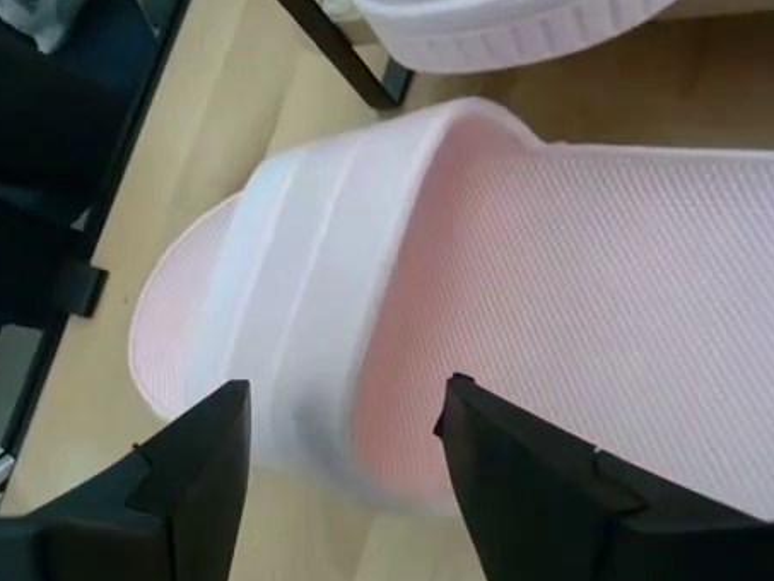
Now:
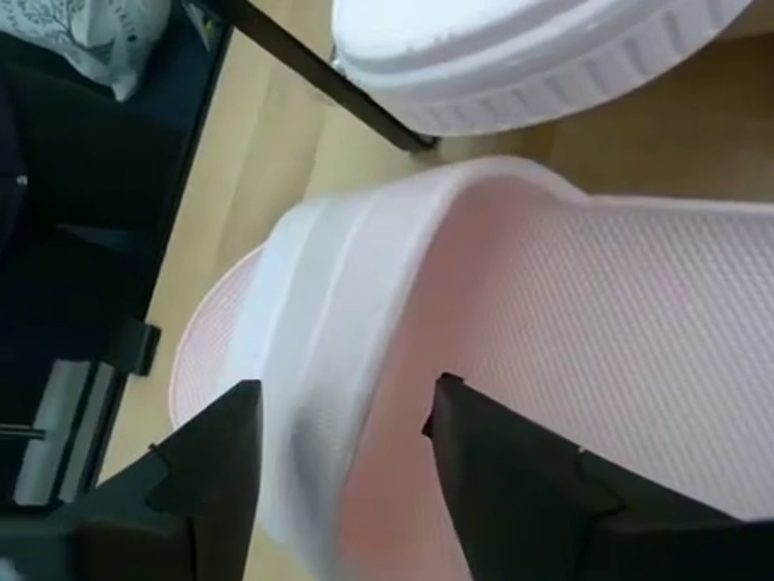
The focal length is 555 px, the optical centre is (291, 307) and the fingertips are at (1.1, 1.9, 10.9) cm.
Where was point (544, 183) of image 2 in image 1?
[512, 127]
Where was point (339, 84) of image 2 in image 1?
[324, 27]
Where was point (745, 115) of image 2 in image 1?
[669, 94]
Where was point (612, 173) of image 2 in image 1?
[558, 130]
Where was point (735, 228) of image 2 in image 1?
[679, 172]
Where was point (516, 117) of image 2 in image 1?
[507, 56]
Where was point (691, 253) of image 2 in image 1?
[641, 198]
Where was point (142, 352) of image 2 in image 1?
[88, 294]
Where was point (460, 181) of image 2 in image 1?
[449, 113]
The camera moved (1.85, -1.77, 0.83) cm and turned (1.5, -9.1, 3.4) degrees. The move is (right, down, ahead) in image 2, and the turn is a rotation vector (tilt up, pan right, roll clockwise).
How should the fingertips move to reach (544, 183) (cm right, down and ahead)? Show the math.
Match in image 1: (512, 127)
Lens distortion: small
With the camera's turn undone = (512, 127) rotated by (-1.5, 9.1, -3.4) degrees = (607, 113)
Parallax in y = 113 - 183 = -70 px
Pixels from centre = 113 - 307 = -194 px
Depth = (focal length × move down - pixels from centre × move ahead) / parallax = (555 × (-1.77) - (-194) × 0.83) / (-70) = (-982.35 - (-161.02)) / (-70) = -821.33 / (-70) = 11.7 cm
Right of the camera = (x - centre x) × depth / focal length = (544 - 291) × 11.7 / 555 = 5.3 cm
Down from the camera = (y - centre y) × depth / focal length = (183 - 307) × 11.7 / 555 = -2.6 cm
Offset = (right, down, depth) - fingertips = (5.3, -2.6, 11.7) - (1.1, 1.9, 10.9) = (4.2, -4.5, 0.8) cm
If I closed now, would that point be between the fingertips? no
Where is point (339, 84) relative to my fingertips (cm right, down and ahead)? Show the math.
Match in image 1: (324, 27)
Lens distortion: small
With the camera's turn undone = (324, 27) rotated by (-1.5, 9.1, -3.4) degrees = (396, 36)
Parallax in x = 396 - 339 = 57 px
Pixels from centre = 396 - 291 = 105 px
Depth = (focal length × move right - pixels from centre × move ahead) / parallax = (555 × 1.85 - 105 × 0.83) / 57 = (1026.75 - 87.15) / 57 = 939.6 / 57 = 16.5 cm
Right of the camera = (x - centre x) × depth / focal length = (339 - 291) × 16.5 / 555 = 1.4 cm
Down from the camera = (y - centre y) × depth / focal length = (84 - 307) × 16.5 / 555 = -6.6 cm
Offset = (right, down, depth) - fingertips = (1.4, -6.6, 16.5) - (1.1, 1.9, 10.9) = (0.3, -8.5, 5.6) cm
If I closed now, would that point be between the fingertips? no
